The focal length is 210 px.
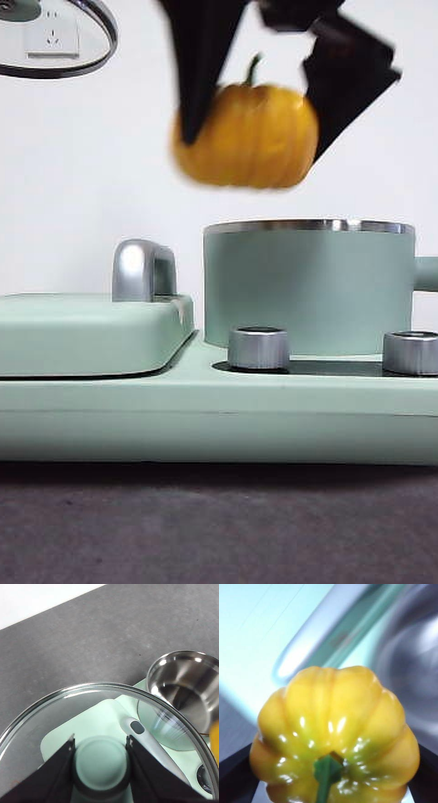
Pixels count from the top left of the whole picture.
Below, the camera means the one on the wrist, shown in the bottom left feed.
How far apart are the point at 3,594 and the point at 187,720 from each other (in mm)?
528

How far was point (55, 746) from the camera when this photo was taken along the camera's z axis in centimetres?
33.6

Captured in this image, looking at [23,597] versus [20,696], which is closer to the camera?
[20,696]

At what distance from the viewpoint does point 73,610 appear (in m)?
0.62

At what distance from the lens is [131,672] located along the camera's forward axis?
0.52 m

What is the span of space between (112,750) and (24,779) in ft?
0.14

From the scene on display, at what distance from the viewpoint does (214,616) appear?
63.6 cm

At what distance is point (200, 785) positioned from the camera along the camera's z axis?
346 mm

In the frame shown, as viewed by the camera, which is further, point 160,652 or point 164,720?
point 160,652

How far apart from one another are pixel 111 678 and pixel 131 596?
1.055ft

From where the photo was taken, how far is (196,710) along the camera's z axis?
40.7cm

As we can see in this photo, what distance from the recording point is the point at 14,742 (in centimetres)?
14.5

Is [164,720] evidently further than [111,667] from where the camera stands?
No

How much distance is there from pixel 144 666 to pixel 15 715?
1.073 ft

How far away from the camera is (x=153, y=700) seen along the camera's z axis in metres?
0.17

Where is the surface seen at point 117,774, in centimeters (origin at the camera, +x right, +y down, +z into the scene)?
(0.4, 3.7, 9.5)

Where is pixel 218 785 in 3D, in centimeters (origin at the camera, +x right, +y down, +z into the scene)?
(7.0, 5.9, 13.6)
